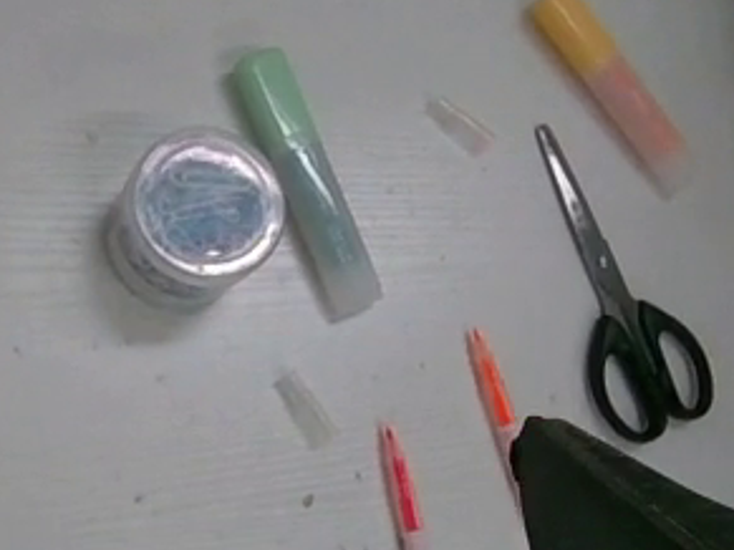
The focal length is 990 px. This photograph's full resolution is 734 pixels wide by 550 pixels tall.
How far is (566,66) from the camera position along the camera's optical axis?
0.507 metres

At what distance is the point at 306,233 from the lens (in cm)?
42.0

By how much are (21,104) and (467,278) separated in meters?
0.208

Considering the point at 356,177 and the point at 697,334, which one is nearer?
the point at 356,177

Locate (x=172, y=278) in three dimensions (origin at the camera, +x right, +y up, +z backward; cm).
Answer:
(-7.1, -0.1, -35.5)

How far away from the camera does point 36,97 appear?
0.392 m

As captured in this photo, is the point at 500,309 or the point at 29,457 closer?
the point at 29,457

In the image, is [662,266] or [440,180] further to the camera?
[662,266]

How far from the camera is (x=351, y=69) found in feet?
1.496

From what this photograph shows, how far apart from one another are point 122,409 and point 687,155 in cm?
31.0

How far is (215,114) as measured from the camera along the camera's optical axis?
16.64 inches

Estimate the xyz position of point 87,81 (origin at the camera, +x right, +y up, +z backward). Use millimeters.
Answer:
(-116, 80, -402)

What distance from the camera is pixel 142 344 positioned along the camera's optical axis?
1.268 feet

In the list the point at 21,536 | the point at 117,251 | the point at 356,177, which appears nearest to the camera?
the point at 21,536

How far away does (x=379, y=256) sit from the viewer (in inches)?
17.33

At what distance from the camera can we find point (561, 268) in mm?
478

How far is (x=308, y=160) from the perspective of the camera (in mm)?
420

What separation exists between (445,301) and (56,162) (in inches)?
7.05

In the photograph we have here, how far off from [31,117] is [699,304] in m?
0.331

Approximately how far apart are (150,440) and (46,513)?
4.8cm

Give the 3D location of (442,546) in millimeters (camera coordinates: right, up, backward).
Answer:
(32, -116, -421)

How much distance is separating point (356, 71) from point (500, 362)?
0.147m

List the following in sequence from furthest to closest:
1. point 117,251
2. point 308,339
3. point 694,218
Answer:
point 694,218, point 308,339, point 117,251
